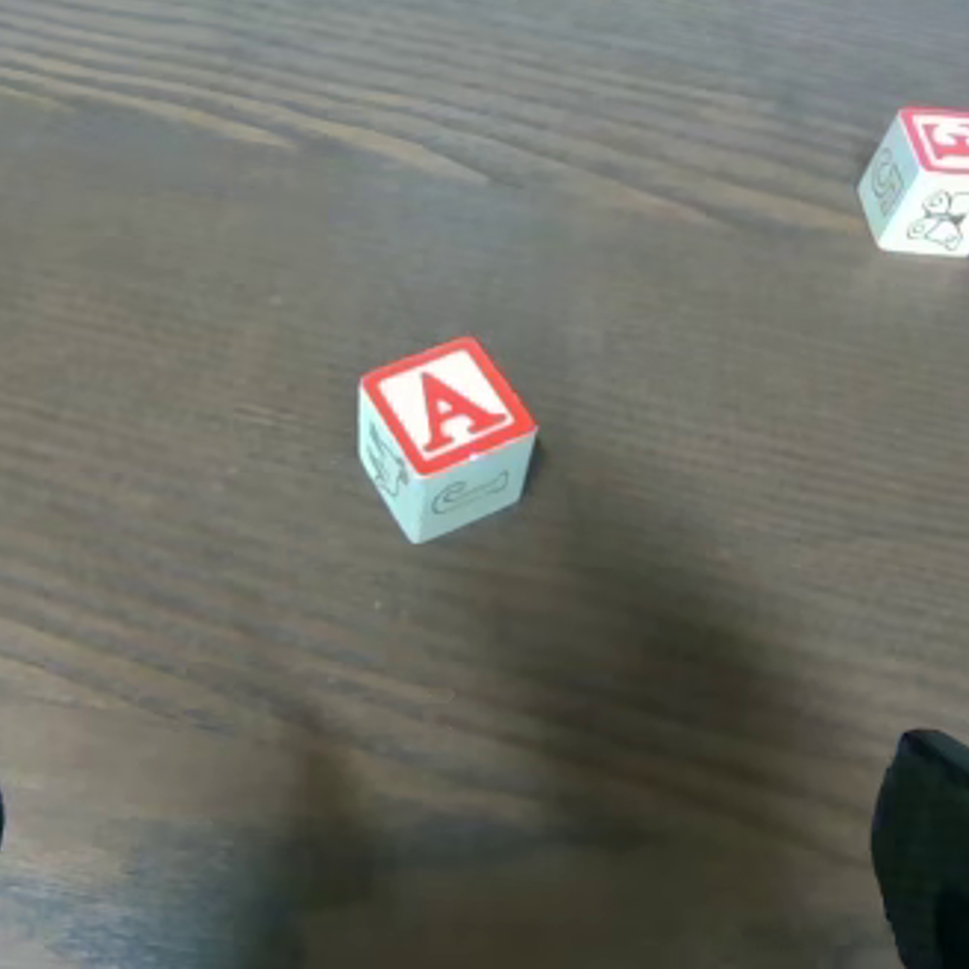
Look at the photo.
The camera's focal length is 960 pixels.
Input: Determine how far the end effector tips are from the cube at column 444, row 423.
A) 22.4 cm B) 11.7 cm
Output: B
